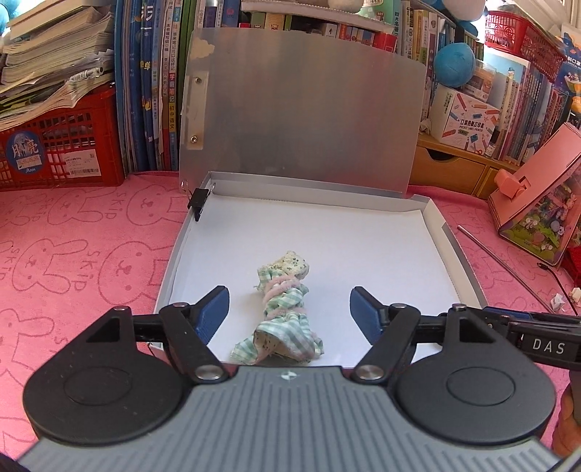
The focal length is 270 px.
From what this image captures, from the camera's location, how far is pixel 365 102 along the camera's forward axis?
1.042 feet

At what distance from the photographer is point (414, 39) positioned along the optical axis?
319 millimetres

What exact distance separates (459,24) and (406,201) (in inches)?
13.20

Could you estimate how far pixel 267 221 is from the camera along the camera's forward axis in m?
0.30

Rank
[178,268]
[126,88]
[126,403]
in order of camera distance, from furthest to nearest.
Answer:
[126,88] → [178,268] → [126,403]

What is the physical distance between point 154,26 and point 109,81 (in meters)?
0.09

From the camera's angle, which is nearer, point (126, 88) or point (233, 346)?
point (233, 346)

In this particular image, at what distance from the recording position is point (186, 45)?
264 millimetres

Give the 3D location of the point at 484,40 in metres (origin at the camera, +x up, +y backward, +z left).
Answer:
(0.413, -0.370, -0.430)

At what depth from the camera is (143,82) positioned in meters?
0.27

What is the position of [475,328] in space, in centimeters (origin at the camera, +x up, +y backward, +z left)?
(-3.6, -7.6, -6.7)

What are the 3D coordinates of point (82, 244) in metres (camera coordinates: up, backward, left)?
(-0.018, -0.234, 0.228)

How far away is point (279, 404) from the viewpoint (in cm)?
5.0

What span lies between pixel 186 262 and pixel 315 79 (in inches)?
10.20

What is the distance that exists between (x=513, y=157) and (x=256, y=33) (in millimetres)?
573

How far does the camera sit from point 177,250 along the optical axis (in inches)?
8.52

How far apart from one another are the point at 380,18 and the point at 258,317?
42.8 centimetres

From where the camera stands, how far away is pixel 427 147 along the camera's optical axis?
381 millimetres

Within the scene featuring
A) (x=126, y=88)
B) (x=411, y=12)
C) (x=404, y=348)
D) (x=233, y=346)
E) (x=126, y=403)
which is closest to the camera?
(x=126, y=403)

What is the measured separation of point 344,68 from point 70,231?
39.1cm

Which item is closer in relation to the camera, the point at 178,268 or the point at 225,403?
the point at 225,403

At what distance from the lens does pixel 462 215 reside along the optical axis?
398 millimetres
